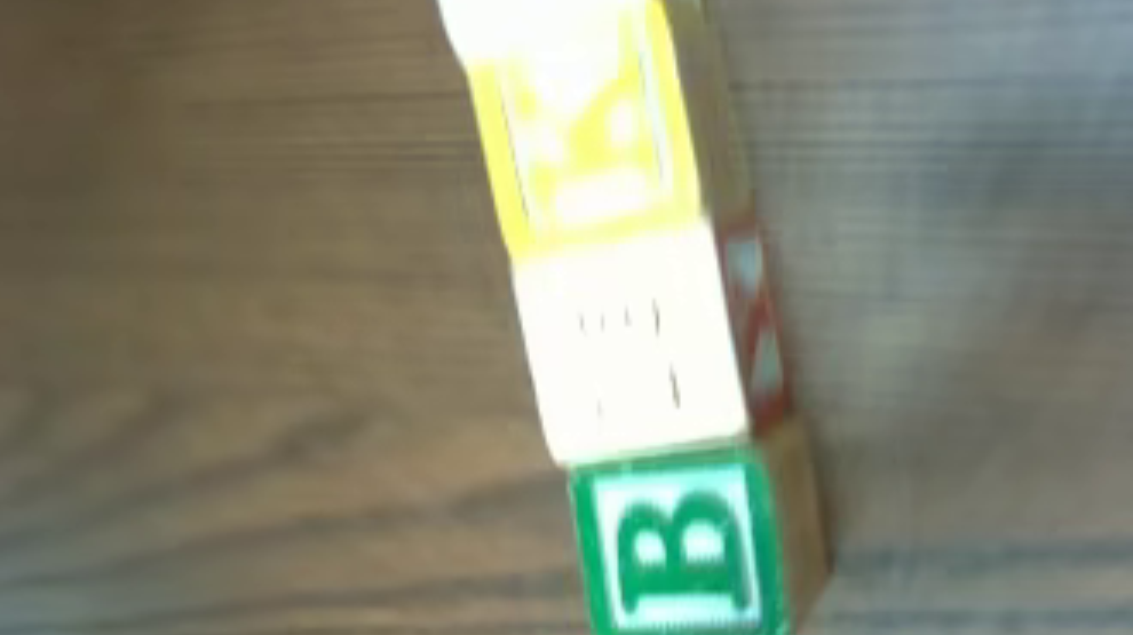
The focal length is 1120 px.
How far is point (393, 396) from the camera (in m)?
0.215
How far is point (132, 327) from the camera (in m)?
0.240
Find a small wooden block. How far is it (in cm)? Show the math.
Position in the image: (602, 104)
Edges: (488, 154), (725, 99)
Size in the image = √((725 − 488)² + (154 − 99)²) = 243 px
Physical size ≈ 3.6 cm
Depth = focal length × physical size / size in the image = 1120 × 3.6 / 243 = 16.6 cm
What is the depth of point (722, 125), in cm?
17.0
